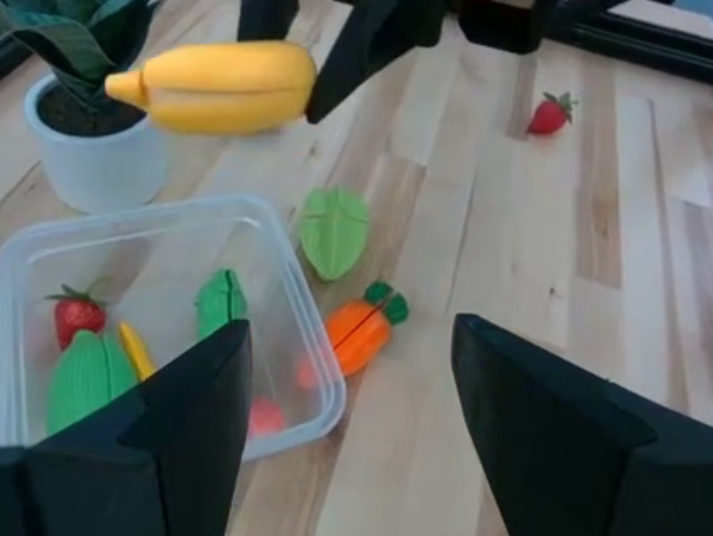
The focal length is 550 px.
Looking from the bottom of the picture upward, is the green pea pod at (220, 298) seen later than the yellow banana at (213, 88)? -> no
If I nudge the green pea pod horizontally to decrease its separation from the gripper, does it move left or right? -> right
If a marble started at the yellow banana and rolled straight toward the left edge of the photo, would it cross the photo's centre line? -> no
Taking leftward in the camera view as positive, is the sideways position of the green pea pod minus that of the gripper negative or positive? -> positive
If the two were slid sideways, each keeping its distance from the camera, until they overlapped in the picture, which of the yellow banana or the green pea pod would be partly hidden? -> the green pea pod
